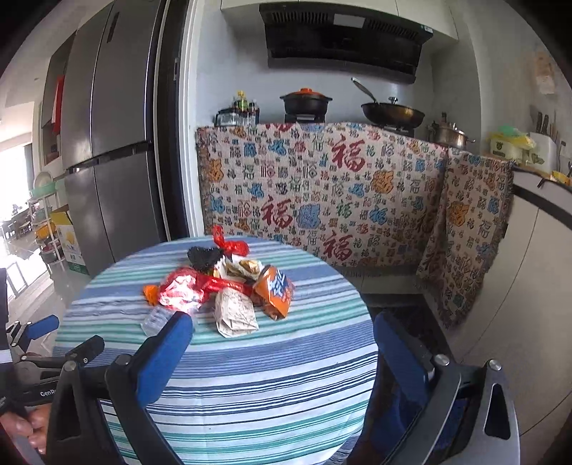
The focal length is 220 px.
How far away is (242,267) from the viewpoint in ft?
1.447

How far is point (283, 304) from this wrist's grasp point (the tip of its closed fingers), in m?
0.248

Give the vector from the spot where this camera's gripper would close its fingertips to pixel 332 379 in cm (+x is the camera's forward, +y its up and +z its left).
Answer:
(13.6, -15.1, -7.1)

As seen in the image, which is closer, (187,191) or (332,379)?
(332,379)

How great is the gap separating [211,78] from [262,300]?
0.928 meters

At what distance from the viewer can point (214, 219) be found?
2.786 feet

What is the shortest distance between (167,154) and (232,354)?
72.2 centimetres

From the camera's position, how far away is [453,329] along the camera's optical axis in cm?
62.0

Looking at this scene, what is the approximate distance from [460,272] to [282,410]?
72.3 centimetres

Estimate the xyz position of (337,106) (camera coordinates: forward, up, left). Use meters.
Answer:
(1.081, 0.833, -0.330)

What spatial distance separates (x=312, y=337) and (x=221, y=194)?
2.102 ft

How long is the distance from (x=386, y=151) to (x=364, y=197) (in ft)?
0.635

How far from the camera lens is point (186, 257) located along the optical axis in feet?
1.817

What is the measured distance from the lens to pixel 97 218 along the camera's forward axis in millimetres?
874

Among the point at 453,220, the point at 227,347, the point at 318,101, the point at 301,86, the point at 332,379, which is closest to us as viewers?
the point at 332,379

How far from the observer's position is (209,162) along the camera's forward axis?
0.745m

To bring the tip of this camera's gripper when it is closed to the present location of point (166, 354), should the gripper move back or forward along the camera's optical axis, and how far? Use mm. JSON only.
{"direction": "back", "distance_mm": 50}

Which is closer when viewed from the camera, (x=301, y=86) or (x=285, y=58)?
(x=285, y=58)

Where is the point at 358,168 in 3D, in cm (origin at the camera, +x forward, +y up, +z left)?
(69.5, 27.0, -26.7)

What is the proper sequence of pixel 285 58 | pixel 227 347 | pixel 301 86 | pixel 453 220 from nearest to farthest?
pixel 227 347
pixel 453 220
pixel 285 58
pixel 301 86

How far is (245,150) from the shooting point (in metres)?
0.714

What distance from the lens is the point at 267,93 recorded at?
107.7 cm

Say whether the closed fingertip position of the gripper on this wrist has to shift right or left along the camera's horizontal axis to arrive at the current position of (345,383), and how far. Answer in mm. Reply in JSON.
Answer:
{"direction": "right", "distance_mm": 88}

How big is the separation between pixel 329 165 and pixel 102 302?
0.773 metres

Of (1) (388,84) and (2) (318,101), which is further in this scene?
(1) (388,84)

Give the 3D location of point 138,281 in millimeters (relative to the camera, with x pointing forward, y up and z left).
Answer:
(443, -82, 343)

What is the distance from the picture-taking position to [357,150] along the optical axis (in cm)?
66.5
